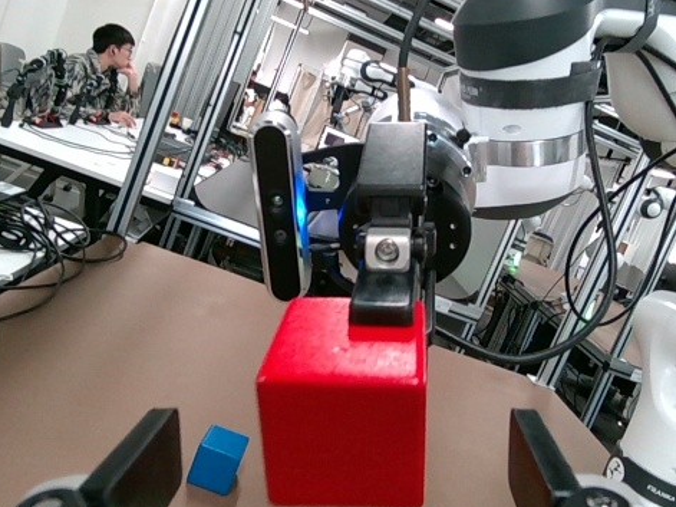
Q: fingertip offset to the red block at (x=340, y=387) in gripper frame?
2 mm left, 12 mm up, 3 mm back.
